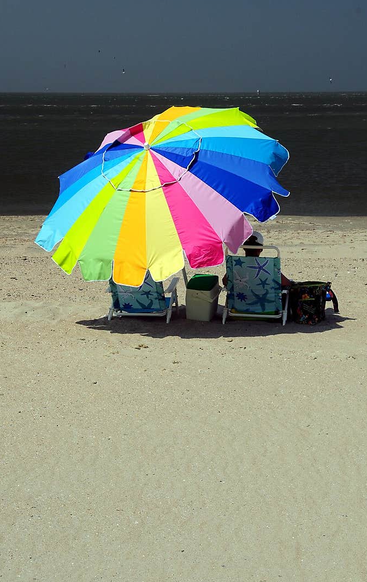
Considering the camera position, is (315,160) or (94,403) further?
(315,160)

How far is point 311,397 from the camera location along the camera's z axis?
5832 millimetres

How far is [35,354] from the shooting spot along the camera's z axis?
23.1ft

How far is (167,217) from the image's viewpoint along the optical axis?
715 centimetres

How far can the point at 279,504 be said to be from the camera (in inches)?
175

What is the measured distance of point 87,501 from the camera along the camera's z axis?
455cm

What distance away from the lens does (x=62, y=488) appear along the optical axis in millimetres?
4692

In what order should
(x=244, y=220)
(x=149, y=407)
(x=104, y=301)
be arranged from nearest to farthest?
(x=149, y=407), (x=244, y=220), (x=104, y=301)

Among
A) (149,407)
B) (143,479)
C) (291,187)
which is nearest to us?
(143,479)

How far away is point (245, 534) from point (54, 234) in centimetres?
421

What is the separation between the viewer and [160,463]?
4936 mm

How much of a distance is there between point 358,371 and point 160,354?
1.82 m

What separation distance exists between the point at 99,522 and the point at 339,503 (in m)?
1.36

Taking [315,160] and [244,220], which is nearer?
[244,220]

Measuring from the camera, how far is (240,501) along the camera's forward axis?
4.48 m

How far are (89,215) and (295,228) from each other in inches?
361

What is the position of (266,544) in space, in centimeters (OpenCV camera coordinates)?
(44, 133, 411)

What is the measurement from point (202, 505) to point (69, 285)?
5820 millimetres

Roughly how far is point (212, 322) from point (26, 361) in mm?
2157

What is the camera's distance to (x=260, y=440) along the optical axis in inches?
204

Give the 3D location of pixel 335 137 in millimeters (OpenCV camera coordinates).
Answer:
(9711, -9835, 48986)

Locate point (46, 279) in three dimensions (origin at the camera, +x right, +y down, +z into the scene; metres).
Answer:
(-1.81, -0.15, 10.23)

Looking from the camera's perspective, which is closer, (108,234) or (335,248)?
(108,234)
